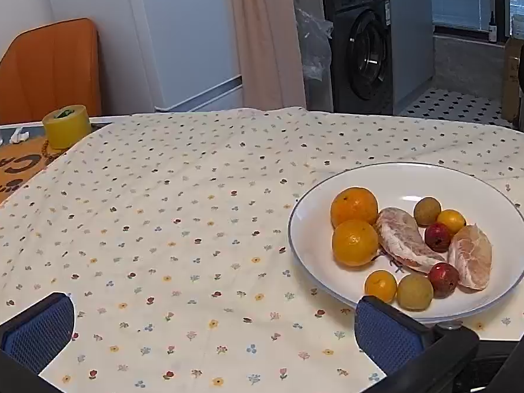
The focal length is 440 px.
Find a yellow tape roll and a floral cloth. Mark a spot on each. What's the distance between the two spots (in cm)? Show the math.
Yellow tape roll: pixel (67, 126), depth ≈ 69.7 cm
Floral cloth: pixel (162, 219), depth ≈ 47.2 cm
Difference across the image ≈ 23.3 cm
Depth difference = 69.7 - 47.2 = 22.5 cm
Straight-line distance = √(difference across the image² + depth difference²) = √(23.3² + 22.5²) = 32.4 cm
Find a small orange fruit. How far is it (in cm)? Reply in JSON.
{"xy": [380, 283], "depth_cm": 29.8}
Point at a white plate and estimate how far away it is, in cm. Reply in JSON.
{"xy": [397, 185], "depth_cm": 40.2}
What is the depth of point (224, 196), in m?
0.488
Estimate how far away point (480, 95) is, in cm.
236.0
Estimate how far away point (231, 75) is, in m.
1.385
